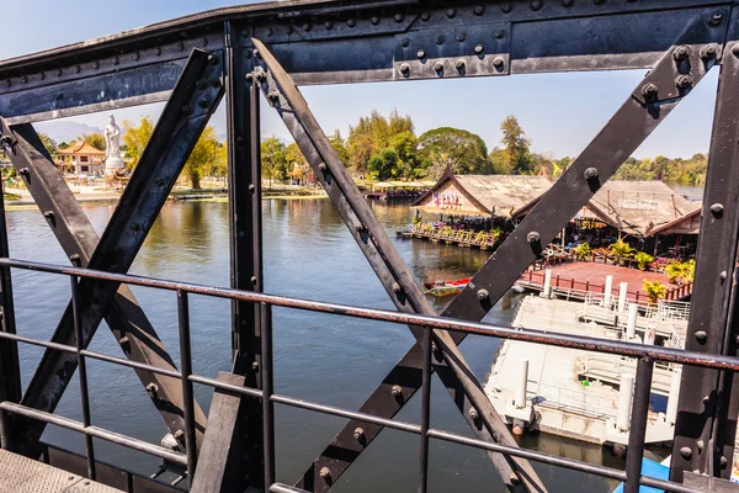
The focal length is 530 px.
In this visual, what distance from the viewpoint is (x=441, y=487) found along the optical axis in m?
11.3

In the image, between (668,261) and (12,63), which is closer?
(12,63)

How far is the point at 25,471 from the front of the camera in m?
2.69

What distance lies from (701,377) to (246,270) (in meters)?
1.86

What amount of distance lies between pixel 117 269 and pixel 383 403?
1431 millimetres

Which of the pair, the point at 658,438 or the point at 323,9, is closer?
the point at 323,9

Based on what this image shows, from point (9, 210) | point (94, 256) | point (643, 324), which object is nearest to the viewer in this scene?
point (94, 256)

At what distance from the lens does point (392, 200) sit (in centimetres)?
7762

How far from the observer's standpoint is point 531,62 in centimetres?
196

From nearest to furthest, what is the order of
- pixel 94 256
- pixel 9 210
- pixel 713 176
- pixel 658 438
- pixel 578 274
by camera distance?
pixel 713 176
pixel 94 256
pixel 658 438
pixel 578 274
pixel 9 210

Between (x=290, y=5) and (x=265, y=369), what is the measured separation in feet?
4.85

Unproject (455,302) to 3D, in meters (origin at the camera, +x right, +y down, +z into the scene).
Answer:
(0.33, 0.22, 2.07)

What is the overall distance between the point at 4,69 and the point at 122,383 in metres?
14.6

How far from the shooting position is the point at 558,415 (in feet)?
39.9

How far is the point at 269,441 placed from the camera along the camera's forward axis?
2.12m

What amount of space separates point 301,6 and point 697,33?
1.44 metres

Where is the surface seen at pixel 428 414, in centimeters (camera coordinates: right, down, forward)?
(20, 56, 178)

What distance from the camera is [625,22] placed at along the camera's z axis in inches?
71.2

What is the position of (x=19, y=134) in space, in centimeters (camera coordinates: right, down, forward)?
(-198, -63, 301)

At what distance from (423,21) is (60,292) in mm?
25201

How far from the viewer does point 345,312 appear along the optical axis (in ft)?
5.85

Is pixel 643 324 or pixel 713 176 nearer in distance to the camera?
pixel 713 176

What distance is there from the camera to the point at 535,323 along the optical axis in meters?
19.0
